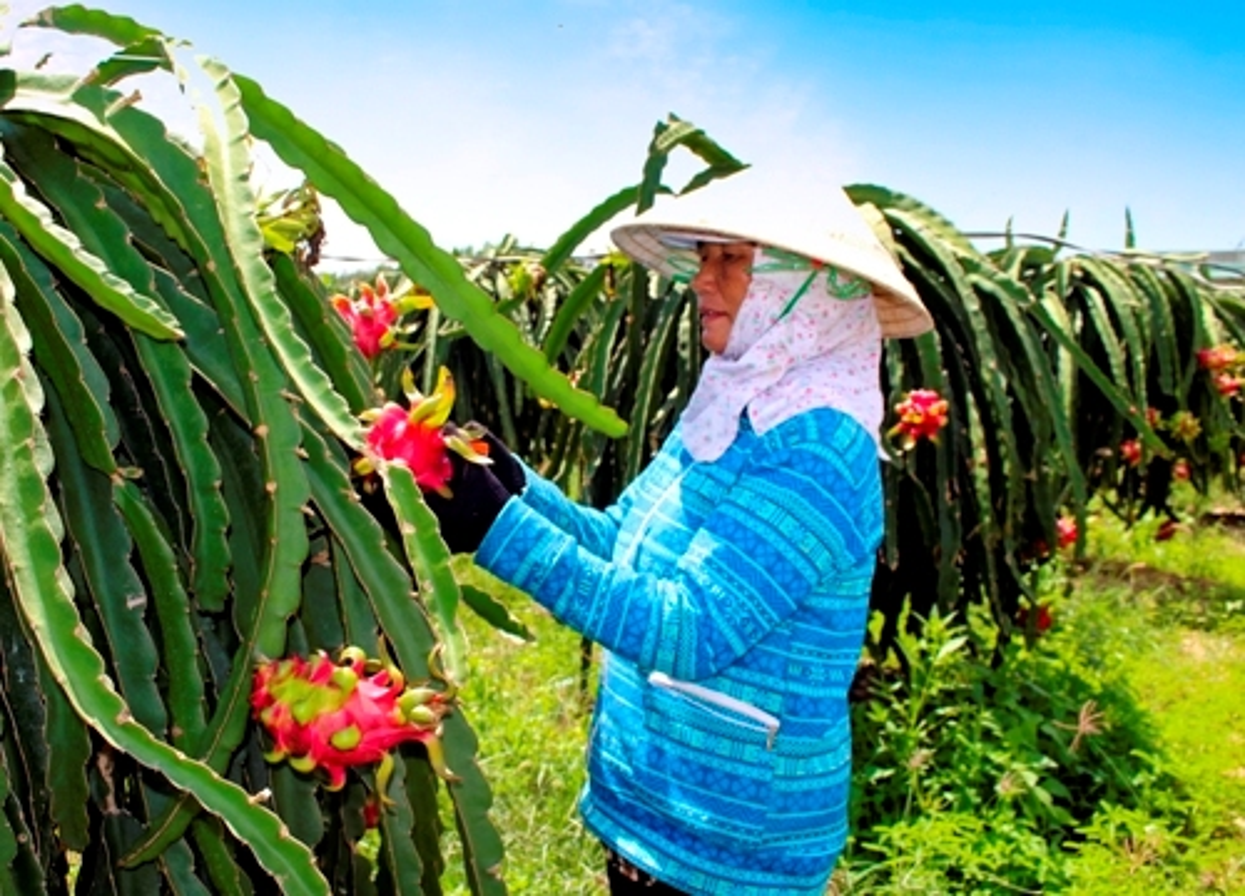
The width across the white head scarf works out to 1 ft.
Of the conical straw hat and the ripe dragon fruit @ x=344, y=713, the one nearer the lens is the ripe dragon fruit.
Measured from the camera, the white head scarf is 9 ft away.
